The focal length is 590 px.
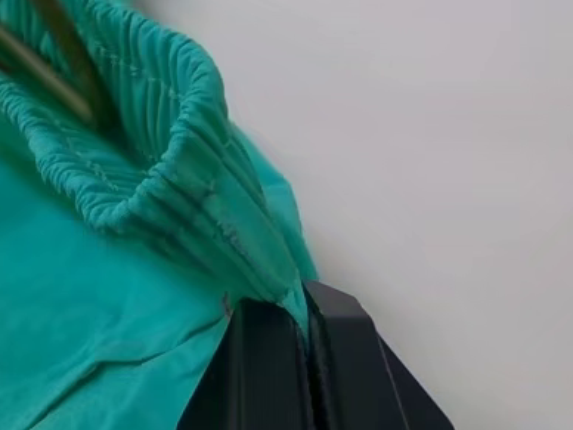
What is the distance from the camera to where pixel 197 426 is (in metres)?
0.063

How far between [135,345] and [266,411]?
2.43 inches

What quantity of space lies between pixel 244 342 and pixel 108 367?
5.7 centimetres

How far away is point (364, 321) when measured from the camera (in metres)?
0.076

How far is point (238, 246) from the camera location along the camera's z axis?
76 mm

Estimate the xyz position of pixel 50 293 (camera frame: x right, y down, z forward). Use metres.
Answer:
(-0.054, 0.018, 0.128)

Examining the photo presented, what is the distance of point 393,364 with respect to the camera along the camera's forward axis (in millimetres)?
72

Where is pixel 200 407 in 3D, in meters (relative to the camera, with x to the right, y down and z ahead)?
(-0.010, 0.022, 0.066)

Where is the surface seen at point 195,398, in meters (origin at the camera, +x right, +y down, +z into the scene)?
(-0.011, 0.022, 0.067)

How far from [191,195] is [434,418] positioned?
0.127 feet

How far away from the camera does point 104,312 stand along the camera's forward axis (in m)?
0.123

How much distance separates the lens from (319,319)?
7.6 centimetres

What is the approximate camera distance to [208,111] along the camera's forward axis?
7.1 cm

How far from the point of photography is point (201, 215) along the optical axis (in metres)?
0.074

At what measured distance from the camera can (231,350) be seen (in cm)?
7.0

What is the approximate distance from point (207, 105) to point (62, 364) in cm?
7.6

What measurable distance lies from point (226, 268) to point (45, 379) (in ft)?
0.212
